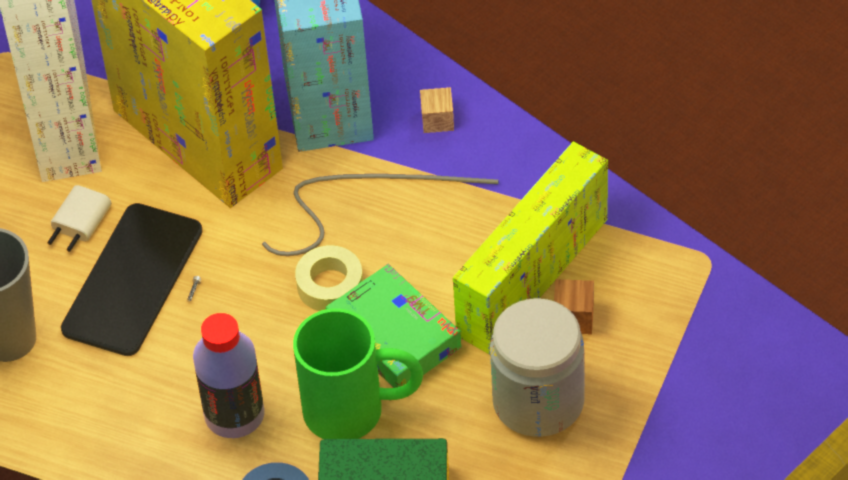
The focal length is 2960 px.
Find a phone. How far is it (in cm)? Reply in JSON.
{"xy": [131, 279], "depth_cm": 253.6}
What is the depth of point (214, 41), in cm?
242.2
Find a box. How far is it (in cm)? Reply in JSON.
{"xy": [401, 322], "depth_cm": 247.3}
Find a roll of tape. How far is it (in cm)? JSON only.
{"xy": [321, 264], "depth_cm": 253.3}
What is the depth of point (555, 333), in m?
2.370
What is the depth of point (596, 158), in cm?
249.6
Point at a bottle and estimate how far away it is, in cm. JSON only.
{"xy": [228, 378], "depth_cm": 237.5}
